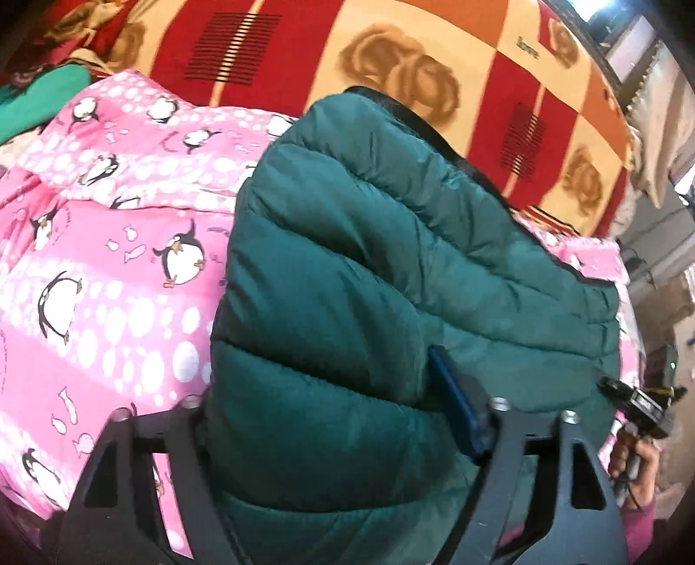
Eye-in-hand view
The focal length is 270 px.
### Distance to the surface at x=229, y=127 exceeds distance to the green puffer jacket @ x=391, y=270 by how much (cm)? Reply in plain English.
The distance from the camera to the surface at x=229, y=127 minus the distance to the green puffer jacket @ x=391, y=270 comes out to 14.9 cm.

### Distance between the surface at x=229, y=328 and the green puffer jacket @ x=391, y=270 please
Report lengths in cm. Reply in plain English.
The actual distance between the surface at x=229, y=328 and the green puffer jacket @ x=391, y=270 is close to 6.2 cm.

### Tell me if the surface at x=324, y=285 is beyond 14 cm from the camera. True or false?
false

